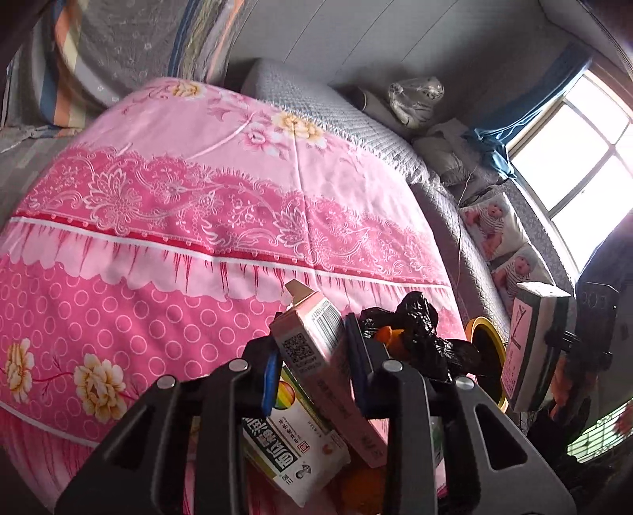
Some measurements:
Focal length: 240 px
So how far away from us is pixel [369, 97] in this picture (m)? 1.485 m
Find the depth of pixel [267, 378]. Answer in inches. 2.8 in
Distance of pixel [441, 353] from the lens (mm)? 193 mm
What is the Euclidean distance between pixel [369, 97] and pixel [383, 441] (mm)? 1919 mm
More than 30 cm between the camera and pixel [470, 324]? yes
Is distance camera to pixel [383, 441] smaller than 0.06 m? no
